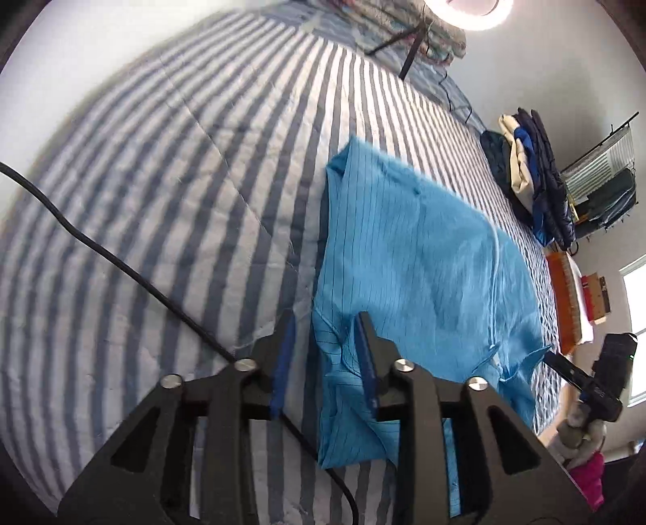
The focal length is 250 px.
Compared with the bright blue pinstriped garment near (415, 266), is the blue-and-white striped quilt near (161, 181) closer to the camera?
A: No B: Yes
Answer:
B: Yes
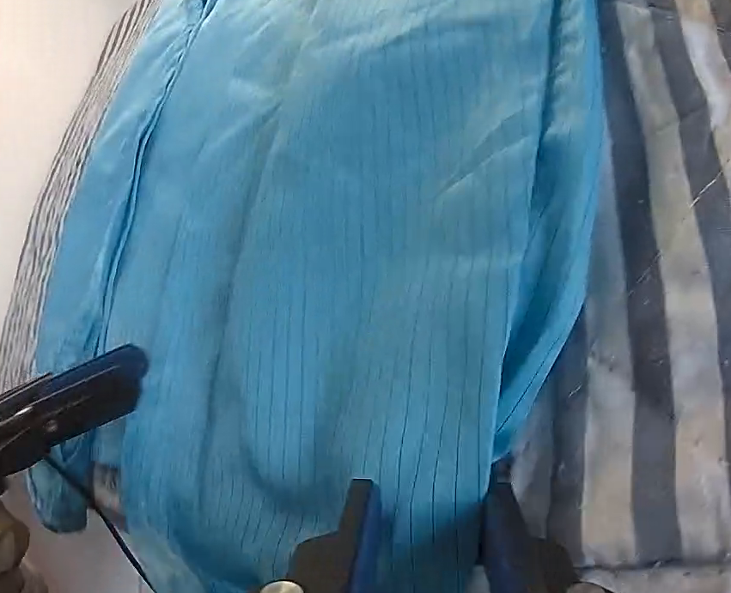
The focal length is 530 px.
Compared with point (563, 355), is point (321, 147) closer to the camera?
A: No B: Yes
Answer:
A: No
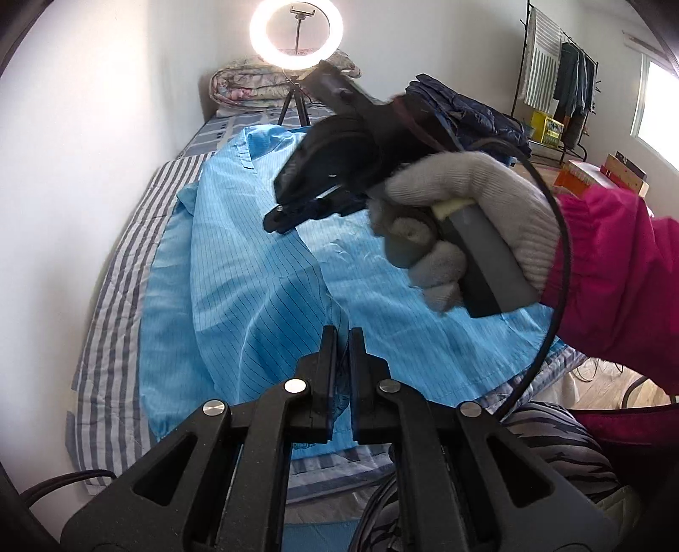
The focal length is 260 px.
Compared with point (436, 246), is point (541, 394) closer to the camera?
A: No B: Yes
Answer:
A: No
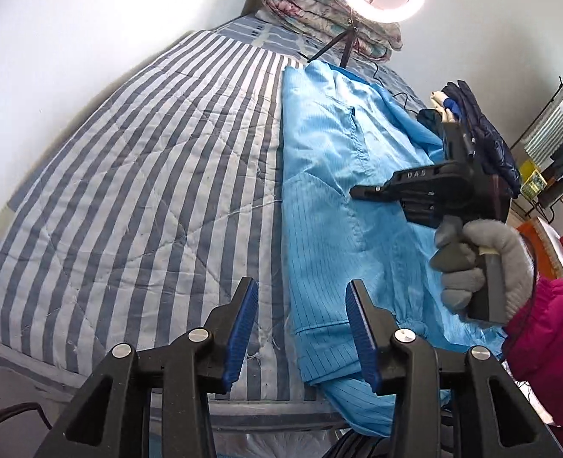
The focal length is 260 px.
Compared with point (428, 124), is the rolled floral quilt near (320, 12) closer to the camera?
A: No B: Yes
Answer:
A: No
